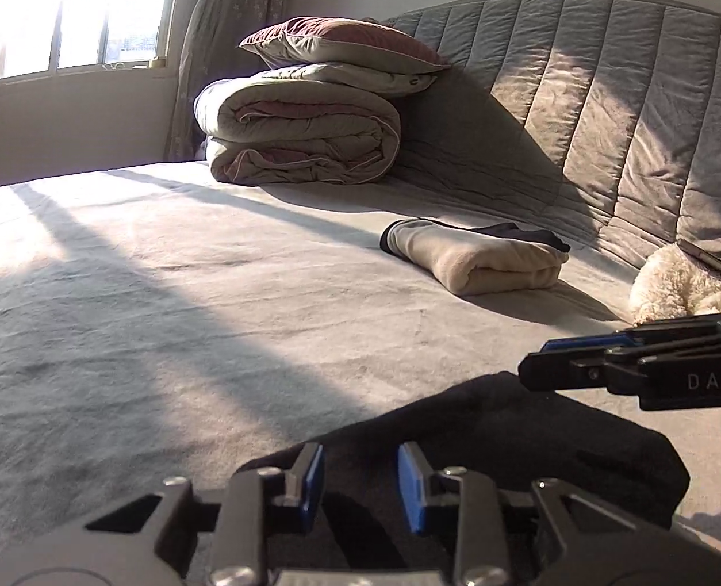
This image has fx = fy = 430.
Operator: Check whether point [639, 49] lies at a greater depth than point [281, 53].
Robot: No.
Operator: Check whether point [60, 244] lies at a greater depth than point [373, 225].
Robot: No.
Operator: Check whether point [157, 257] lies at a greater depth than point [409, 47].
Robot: No.
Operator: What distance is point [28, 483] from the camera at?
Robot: 15.4 cm.
